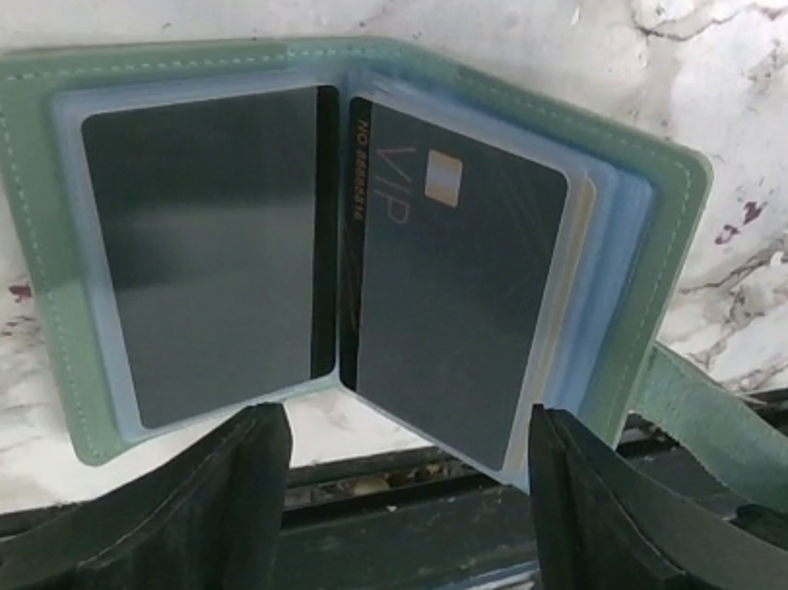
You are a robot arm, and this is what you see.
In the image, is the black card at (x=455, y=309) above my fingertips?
Yes.
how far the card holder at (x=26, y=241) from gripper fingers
0.088 metres.
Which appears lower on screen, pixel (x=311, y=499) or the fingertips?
Pixel (x=311, y=499).
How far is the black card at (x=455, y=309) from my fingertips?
0.036 metres.
